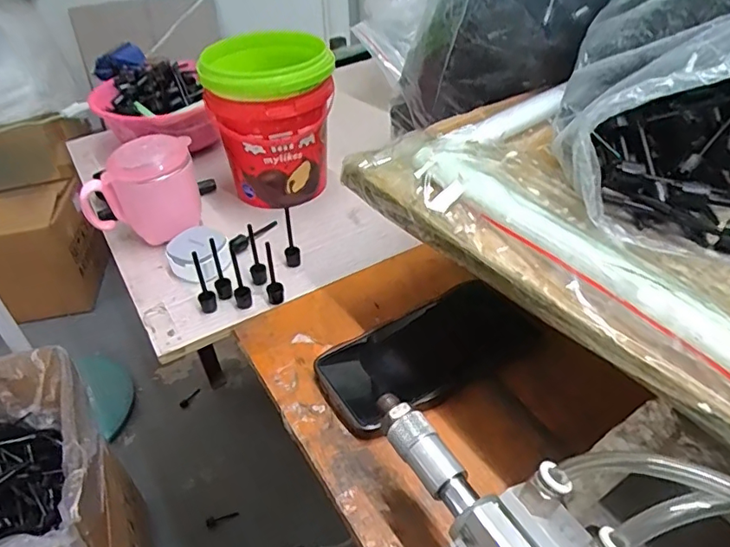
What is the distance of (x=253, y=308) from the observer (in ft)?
1.548

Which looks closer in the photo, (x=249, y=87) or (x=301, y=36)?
(x=249, y=87)

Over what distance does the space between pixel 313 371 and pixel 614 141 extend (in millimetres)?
260

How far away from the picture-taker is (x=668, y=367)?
0.232 metres

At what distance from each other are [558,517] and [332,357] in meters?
0.201

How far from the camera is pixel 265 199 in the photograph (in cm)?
58.5

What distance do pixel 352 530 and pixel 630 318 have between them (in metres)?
0.200

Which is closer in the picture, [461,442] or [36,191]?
[461,442]

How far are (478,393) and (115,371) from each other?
3.792ft

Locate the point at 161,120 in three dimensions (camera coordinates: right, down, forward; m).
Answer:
(-0.245, -0.184, 0.627)

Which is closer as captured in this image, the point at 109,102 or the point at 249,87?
the point at 249,87

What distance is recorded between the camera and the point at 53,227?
1.348 m

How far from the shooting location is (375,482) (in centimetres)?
34.1

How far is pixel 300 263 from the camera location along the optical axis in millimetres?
517

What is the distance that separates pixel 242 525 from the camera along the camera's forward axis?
1044 millimetres

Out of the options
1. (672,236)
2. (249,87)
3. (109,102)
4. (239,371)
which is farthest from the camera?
(239,371)

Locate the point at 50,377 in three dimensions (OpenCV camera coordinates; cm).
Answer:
(-48.7, 16.2, 79.9)

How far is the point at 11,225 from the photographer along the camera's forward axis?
4.367ft

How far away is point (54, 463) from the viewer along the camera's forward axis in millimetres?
778

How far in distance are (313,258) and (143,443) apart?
0.906m

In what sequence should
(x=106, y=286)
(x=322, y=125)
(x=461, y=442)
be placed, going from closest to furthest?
(x=461, y=442), (x=322, y=125), (x=106, y=286)

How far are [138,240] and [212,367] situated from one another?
2.356ft

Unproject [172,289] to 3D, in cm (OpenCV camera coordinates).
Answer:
(-18.3, 1.5, 49.7)
